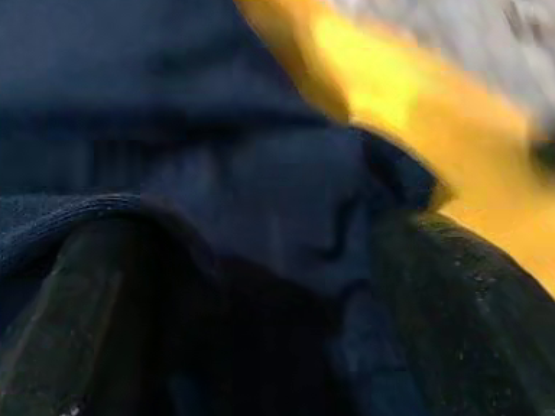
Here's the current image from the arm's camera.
<question>i need the depth for the spot at (57, 208)</question>
<answer>86 millimeters from the camera.</answer>
<question>The spot at (265, 52) and the spot at (493, 337): which one is nearer to the camera?</question>
<answer>The spot at (493, 337) sits closer.</answer>
<question>What's the distance from my viewpoint to the spot at (96, 126)?</question>
<answer>I'd say 132 millimeters.</answer>
